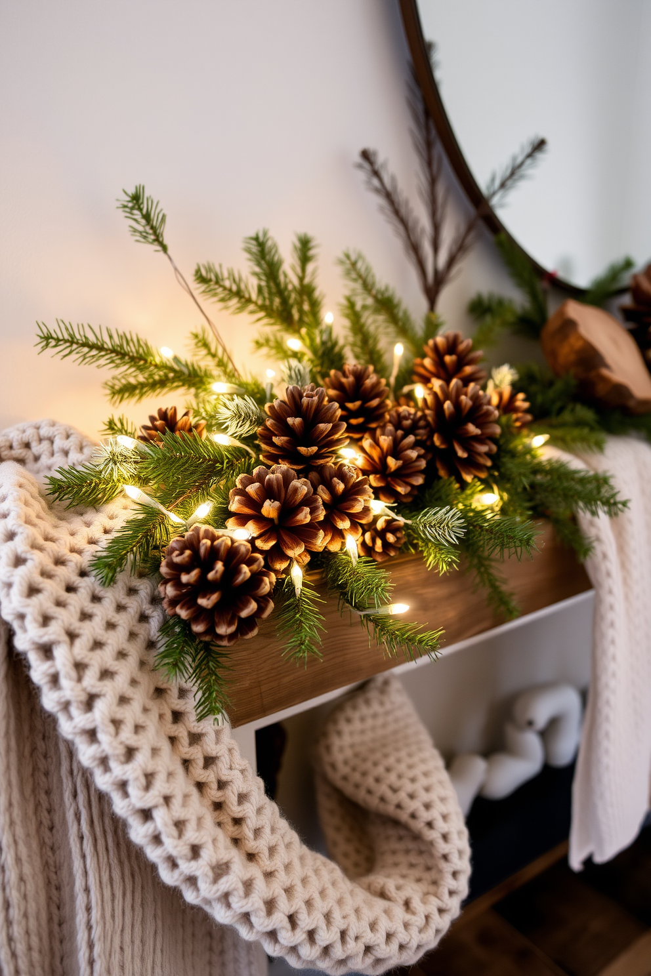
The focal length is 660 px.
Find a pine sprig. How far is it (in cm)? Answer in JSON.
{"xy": [376, 595], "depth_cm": 35.4}
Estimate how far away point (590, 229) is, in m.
0.749
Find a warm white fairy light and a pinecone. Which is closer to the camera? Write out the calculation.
Warm white fairy light: pixel (382, 610), depth: about 36.5 cm
Pinecone: pixel (216, 585), depth: about 32.1 cm
Compare the depths: 32.1 < 36.5
Answer: pinecone
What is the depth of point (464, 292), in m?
0.678
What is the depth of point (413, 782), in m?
0.488
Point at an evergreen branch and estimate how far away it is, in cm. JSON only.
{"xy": [398, 213], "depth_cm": 58.7}
